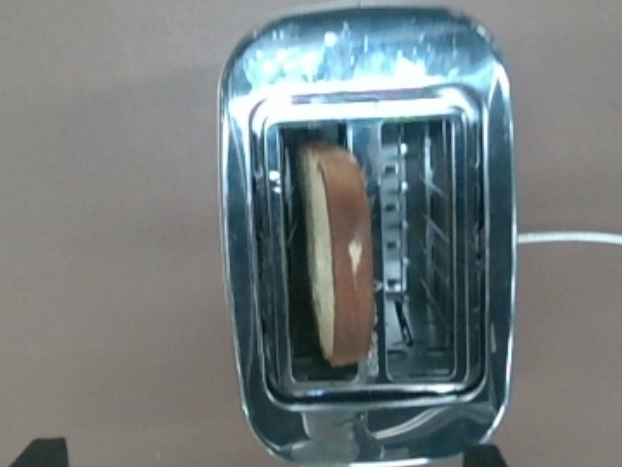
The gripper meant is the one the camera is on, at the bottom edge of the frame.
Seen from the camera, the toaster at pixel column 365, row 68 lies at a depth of 33.3 cm.
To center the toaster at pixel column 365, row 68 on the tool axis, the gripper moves 3.6 cm right and 11.2 cm up.
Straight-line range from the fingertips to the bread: 14.5 cm.
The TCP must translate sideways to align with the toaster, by 3.6 cm right.
